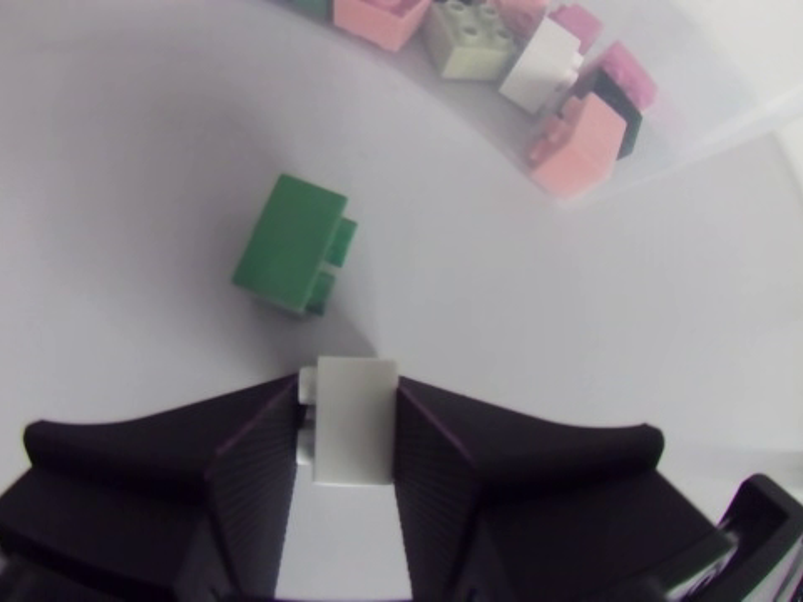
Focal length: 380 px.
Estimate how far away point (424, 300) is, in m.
0.124
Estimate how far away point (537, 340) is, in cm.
12.5
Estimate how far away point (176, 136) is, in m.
0.127
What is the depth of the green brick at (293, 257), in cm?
9.5
